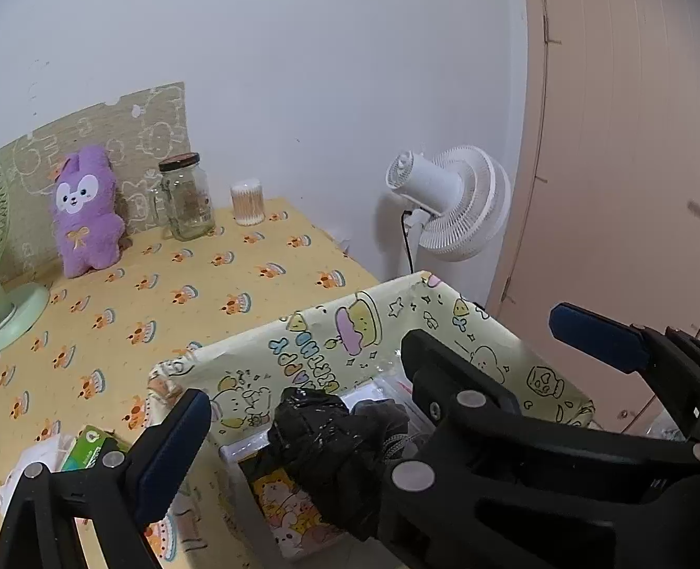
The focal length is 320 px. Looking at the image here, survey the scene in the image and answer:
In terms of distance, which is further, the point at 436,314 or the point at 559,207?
the point at 559,207

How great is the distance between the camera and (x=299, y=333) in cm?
18.4

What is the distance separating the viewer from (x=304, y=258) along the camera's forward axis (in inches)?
17.34

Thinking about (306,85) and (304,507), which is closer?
(304,507)

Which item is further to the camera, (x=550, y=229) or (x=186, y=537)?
(x=550, y=229)

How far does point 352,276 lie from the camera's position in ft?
1.327

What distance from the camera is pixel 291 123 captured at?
610 millimetres

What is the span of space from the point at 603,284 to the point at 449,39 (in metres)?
0.870

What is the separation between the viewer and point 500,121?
2.978 feet

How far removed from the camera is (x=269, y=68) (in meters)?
0.522

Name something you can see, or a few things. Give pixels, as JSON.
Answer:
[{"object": "door", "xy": [642, 147]}]

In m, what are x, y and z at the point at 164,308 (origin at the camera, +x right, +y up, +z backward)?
(-0.224, -0.027, -0.344)

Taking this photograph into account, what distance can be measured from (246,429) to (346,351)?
86 millimetres

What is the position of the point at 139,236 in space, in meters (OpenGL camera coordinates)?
(-0.407, 0.100, -0.526)

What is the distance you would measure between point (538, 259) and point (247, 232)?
3.346 feet

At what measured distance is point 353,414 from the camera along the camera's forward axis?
0.162 metres

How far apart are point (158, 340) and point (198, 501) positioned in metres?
0.247

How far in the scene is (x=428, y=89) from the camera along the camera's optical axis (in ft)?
2.379
